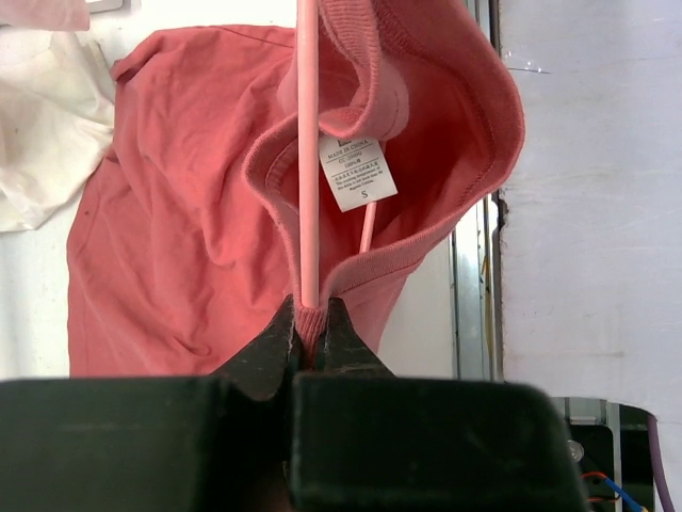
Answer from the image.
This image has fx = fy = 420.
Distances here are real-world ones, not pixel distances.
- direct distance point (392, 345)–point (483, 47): 294mm
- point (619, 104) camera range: 346mm
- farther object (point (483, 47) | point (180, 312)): point (180, 312)
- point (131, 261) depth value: 414mm
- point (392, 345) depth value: 390mm
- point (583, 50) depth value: 348mm
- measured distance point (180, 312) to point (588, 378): 378mm
